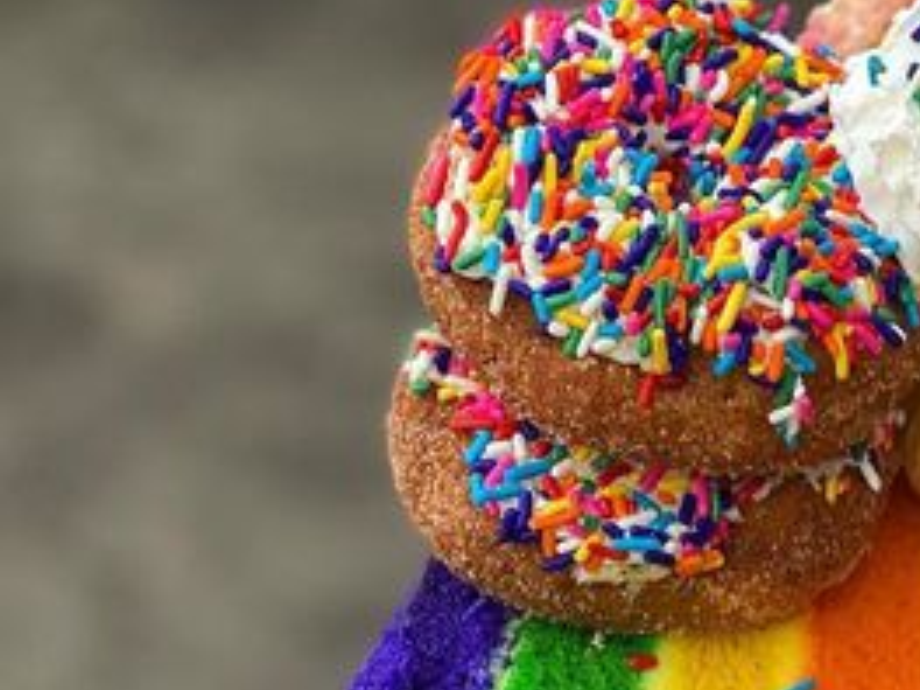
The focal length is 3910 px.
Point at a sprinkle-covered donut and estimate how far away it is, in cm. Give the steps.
Pixel: (666, 236)
Edges: (463, 61), (869, 425)
Size in pixels = √((869 - 463)² + (425 - 61)²) = 545 px
True size ≈ 8.3 cm
Distance = focal length · true size / size in pixels = 3910 · 8.3 / 545 = 59.5 cm
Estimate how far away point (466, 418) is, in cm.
60.9
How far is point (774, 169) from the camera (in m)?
0.597
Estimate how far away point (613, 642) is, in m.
0.622
